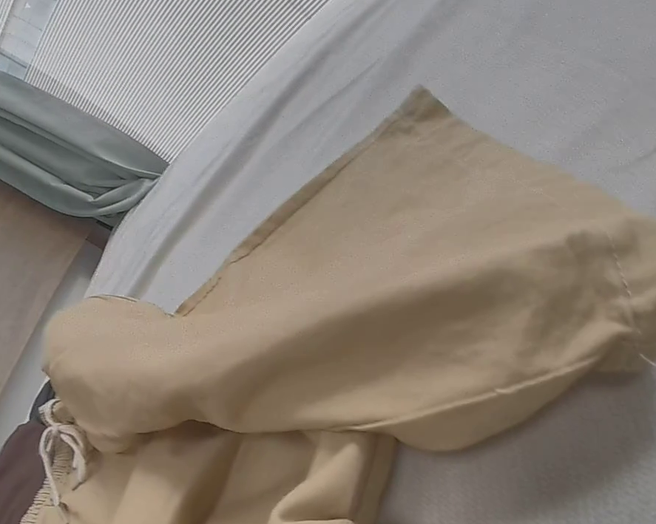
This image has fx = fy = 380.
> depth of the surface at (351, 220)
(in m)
0.252 metres
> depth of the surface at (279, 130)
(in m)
0.486 metres
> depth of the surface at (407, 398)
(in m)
0.113 metres
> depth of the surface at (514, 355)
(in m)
0.099 metres
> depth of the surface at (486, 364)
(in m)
0.103 metres
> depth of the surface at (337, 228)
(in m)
0.257 metres
